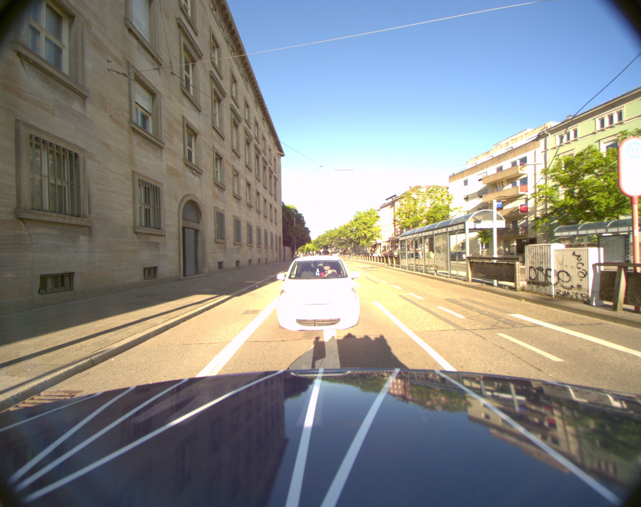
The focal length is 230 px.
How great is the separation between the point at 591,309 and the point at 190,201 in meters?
16.1

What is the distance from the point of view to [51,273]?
6.18m

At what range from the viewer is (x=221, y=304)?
7627 mm

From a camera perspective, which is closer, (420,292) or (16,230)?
(16,230)

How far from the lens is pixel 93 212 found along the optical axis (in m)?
7.36

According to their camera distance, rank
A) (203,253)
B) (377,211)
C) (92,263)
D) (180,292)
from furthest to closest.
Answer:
(377,211), (203,253), (180,292), (92,263)

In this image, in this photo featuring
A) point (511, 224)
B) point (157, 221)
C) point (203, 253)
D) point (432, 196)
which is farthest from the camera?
point (432, 196)

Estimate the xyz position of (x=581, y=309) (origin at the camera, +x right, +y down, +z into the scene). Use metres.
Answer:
(6.16, 1.25, 5.34)

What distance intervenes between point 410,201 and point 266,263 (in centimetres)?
3071

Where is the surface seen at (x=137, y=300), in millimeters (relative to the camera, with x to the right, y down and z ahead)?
(-6272, 1524, 7657)

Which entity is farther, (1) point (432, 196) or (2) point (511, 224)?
(1) point (432, 196)

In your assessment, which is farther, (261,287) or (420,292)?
(261,287)

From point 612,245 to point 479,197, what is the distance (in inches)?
1045

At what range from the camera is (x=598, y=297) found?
5.17 m

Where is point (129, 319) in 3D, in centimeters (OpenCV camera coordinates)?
(-482, 159, 564)

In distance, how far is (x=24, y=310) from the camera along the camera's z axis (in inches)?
220

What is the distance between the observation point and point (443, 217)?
46.6 metres

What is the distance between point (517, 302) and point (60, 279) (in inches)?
525

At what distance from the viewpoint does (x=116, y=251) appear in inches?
320

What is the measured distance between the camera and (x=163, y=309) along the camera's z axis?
670 centimetres

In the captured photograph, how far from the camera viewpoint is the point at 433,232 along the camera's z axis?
12328mm

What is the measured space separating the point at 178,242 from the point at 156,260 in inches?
67.6

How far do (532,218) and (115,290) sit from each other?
41770 millimetres
